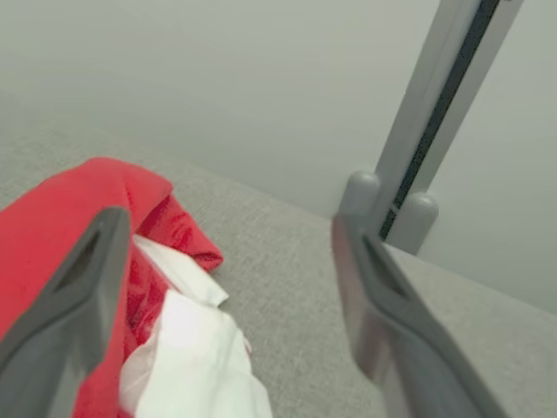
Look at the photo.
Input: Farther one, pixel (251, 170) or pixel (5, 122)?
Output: pixel (251, 170)
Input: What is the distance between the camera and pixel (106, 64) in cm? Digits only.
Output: 68.3
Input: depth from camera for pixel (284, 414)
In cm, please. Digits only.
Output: 23.1
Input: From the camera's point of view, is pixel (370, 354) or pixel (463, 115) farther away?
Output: pixel (463, 115)
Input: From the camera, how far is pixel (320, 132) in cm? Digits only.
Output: 61.2
